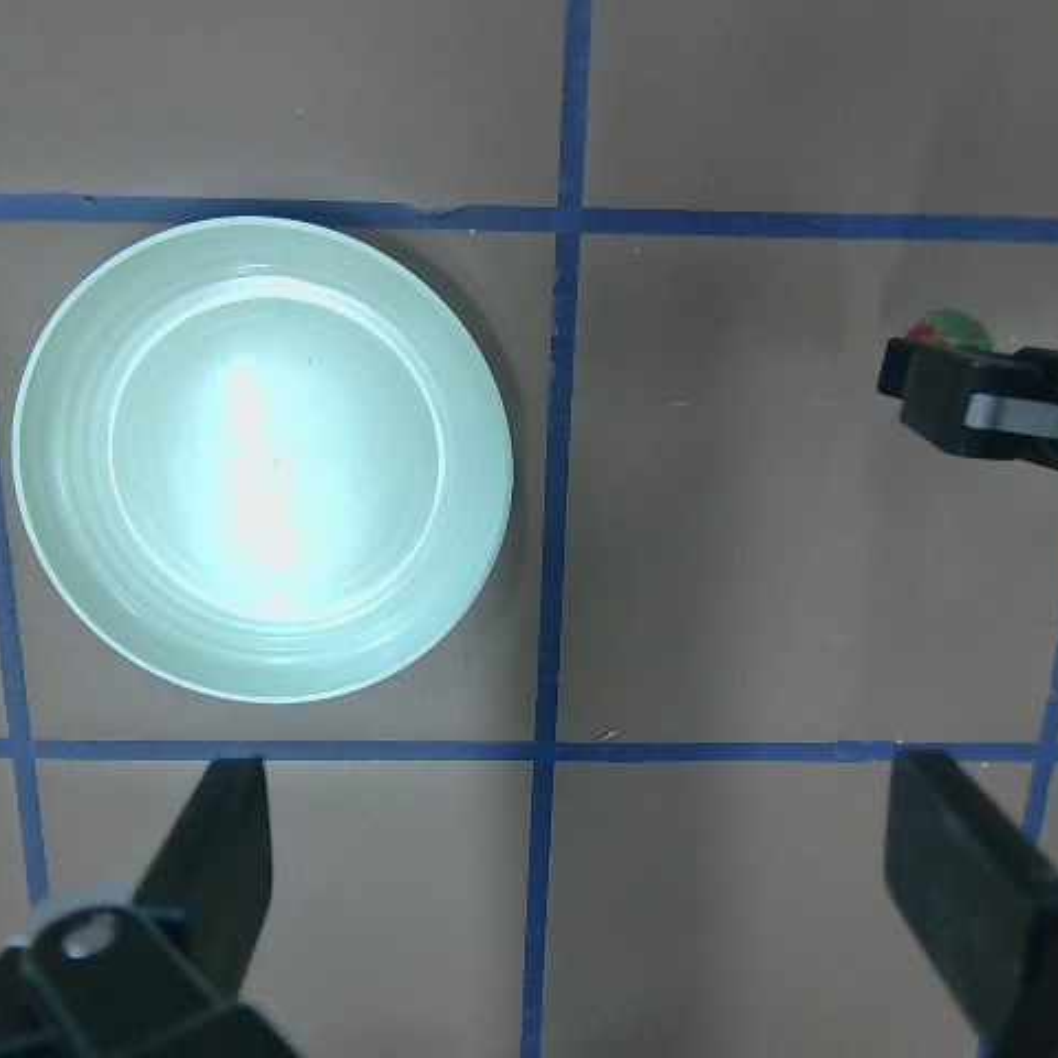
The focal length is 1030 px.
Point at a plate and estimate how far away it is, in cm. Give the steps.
Location: (261, 461)
Endpoints: (14, 459), (510, 459)
Size in pixels = 510 - 14 = 496 px
True size ≈ 19.5 cm
Depth = focal length * true size / size in pixels = 1030 * 19.5 / 496 = 40.5 cm
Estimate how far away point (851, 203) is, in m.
0.410
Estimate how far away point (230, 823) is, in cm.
12.5
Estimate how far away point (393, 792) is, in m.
0.480
